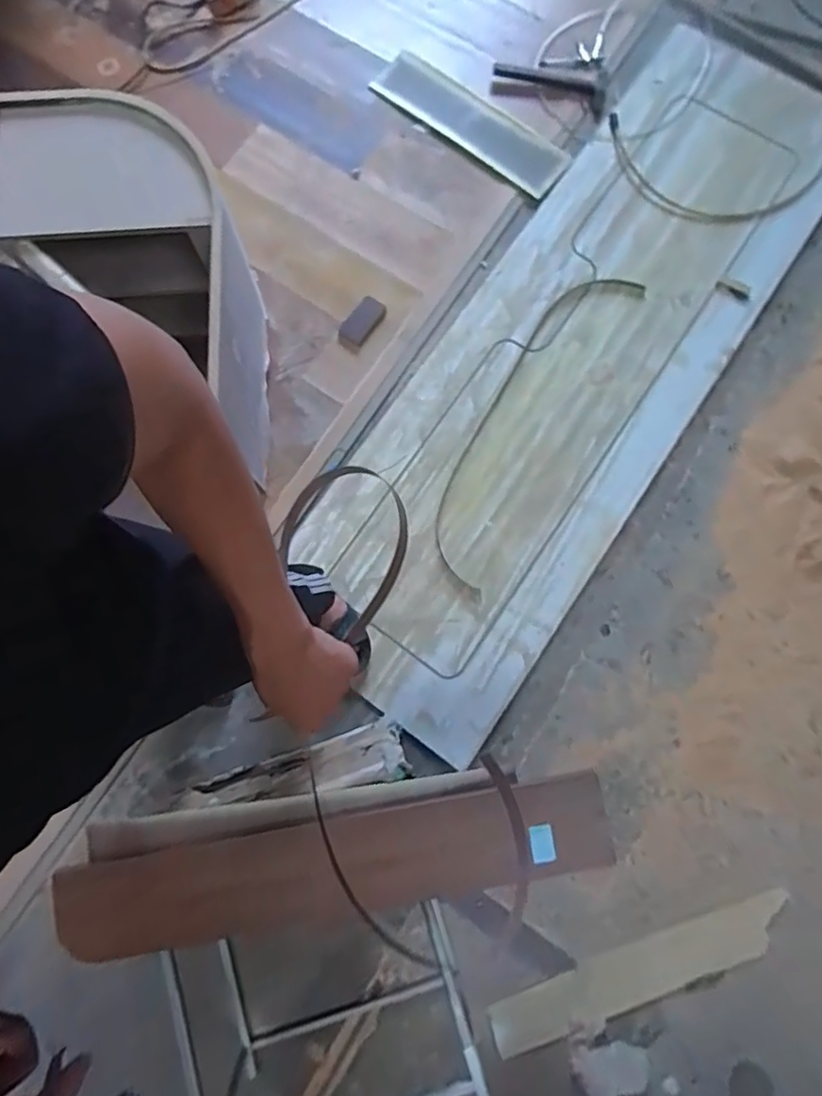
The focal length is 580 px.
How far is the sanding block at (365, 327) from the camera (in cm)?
160.6
